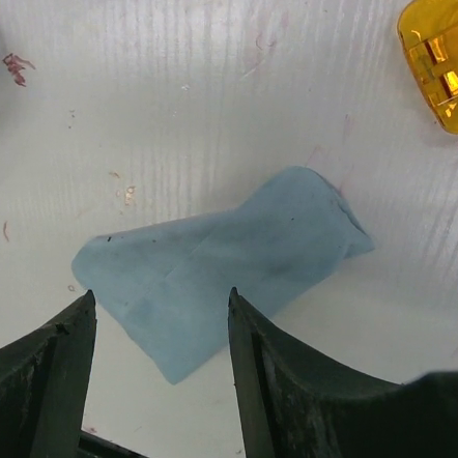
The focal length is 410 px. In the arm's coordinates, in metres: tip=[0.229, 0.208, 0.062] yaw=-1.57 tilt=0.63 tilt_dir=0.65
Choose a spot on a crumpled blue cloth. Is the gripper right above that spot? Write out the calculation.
Crumpled blue cloth: at (217, 260)
Spot straight below the gripper: (206, 256)
Error right in the image: about 0.005 m
Error up in the image: about -0.001 m
Image right, in the arm's axes = (cos(yaw), sin(yaw)) = (cos(-1.57), sin(-1.57)) = (0.001, -1.000)
Image up, in the arm's axes = (-sin(yaw), cos(yaw)) = (1.000, 0.001)
Move = error right * image right + error up * image up = 0.005 * (0.001, -1.000) + (-0.001) * (1.000, 0.001) = (-0.001, -0.005) m
Goal = tip + move = (0.229, 0.208) + (-0.001, -0.005) = (0.228, 0.203) m
Length of the move = sqrt((-0.001)^2 + (-0.005)^2) = 0.005 m
Lined up (within 0.02 m)? 0.005 < 0.02, so yes
